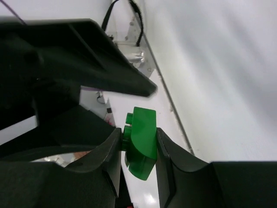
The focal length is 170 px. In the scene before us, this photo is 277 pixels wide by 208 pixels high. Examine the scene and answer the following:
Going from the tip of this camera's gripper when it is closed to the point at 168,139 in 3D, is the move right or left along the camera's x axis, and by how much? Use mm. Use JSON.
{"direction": "right", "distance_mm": 20}

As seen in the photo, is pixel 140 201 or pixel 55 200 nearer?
pixel 55 200

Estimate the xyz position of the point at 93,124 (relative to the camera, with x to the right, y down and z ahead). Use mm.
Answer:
(-48, 18, 172)

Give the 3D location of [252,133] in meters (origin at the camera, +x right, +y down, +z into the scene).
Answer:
(0.164, 0.041, 0.250)

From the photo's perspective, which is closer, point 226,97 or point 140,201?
point 226,97

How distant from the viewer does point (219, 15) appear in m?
0.270

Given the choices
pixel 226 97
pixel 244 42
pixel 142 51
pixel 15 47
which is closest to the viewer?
pixel 15 47

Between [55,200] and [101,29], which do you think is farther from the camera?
[101,29]

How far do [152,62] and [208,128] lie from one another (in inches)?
9.27

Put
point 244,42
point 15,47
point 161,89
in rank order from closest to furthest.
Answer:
point 15,47
point 244,42
point 161,89

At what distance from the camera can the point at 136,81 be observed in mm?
119

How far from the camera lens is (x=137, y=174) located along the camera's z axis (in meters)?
0.124

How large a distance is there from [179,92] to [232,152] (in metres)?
0.165

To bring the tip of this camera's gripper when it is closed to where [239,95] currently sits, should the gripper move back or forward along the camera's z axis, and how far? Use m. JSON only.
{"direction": "forward", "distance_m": 0.111}

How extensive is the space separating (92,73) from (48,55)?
0.086 ft

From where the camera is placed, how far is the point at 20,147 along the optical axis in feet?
0.439

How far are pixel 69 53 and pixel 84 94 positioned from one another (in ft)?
4.079

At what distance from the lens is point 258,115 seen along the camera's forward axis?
0.238m

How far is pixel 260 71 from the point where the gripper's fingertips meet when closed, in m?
0.194

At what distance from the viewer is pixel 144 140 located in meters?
0.119

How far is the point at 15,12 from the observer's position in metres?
0.658

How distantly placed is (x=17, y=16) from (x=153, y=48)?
1.979 feet

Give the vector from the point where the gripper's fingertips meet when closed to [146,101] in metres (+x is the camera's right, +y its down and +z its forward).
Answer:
(0.017, -0.037, 0.395)

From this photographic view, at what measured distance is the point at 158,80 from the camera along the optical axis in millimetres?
454

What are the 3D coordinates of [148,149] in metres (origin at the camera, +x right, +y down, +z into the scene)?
(0.005, 0.029, 0.113)

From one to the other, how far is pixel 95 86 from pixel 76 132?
0.066m

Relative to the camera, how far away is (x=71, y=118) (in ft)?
0.556
